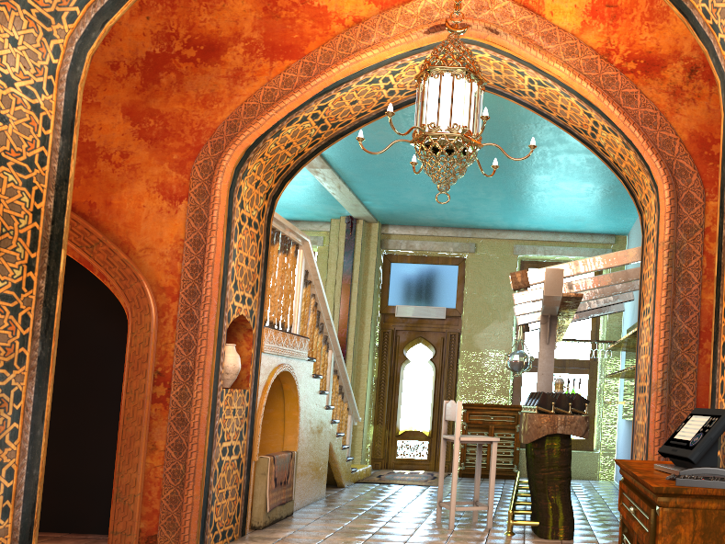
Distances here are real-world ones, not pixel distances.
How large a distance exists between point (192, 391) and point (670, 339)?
3.86 meters

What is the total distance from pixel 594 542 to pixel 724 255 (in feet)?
14.1

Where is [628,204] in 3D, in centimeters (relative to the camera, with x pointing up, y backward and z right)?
(107, -1162, 399)

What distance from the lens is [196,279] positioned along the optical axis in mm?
6832

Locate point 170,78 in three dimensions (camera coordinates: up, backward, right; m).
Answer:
(1.57, -7.18, -1.55)

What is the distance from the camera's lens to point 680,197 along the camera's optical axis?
6097 millimetres

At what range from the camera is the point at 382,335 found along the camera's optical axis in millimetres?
14496

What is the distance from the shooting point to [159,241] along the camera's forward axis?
22.9ft

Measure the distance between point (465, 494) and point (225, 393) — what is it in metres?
4.98

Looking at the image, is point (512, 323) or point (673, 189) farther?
point (512, 323)

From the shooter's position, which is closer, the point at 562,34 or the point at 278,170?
the point at 562,34

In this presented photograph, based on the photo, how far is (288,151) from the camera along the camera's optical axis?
7579 millimetres

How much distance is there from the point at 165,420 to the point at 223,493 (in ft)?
2.82

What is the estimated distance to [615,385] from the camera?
13333 mm

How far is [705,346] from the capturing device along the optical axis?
587 cm

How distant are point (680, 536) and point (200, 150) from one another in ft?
17.3

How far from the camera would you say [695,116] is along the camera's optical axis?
6200 millimetres

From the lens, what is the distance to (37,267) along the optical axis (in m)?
4.56

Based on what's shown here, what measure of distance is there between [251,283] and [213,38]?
2078 mm

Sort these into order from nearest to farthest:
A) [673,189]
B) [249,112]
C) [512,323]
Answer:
[673,189]
[249,112]
[512,323]

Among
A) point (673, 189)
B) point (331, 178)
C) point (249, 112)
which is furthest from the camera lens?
point (331, 178)

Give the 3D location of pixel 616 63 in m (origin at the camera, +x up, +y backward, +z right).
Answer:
(1.74, -6.41, 2.05)

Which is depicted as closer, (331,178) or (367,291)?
(331,178)
